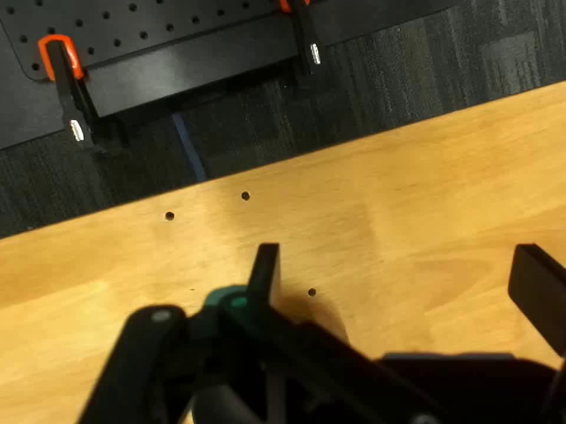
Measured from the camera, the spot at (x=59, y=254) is 46 cm away.
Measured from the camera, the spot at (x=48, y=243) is 45 cm away.
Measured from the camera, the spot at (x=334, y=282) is 49 cm away.
